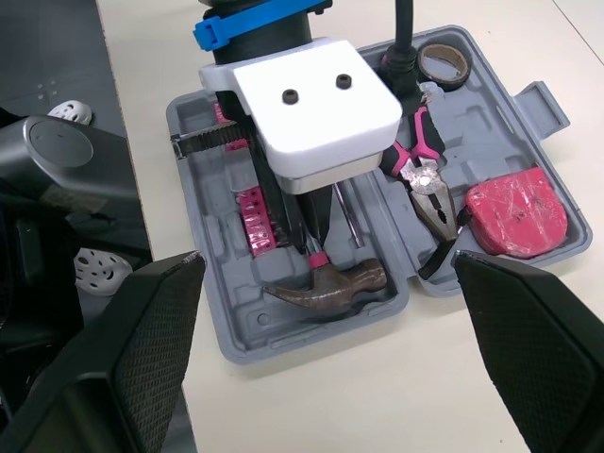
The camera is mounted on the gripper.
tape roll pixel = [444, 64]
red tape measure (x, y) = [518, 209]
